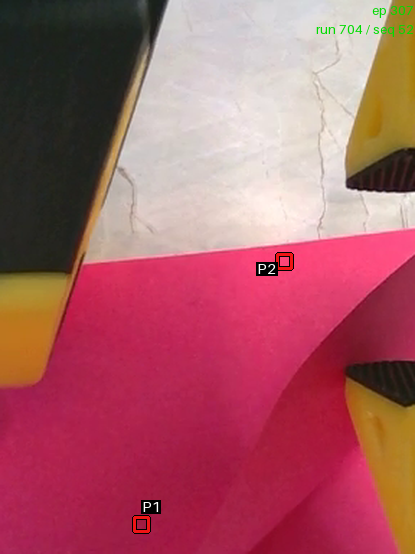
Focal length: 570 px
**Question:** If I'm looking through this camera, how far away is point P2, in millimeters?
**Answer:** approximately 147 mm

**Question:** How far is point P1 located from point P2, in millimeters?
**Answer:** approximately 74 mm

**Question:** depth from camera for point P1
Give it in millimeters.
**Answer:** approximately 101 mm

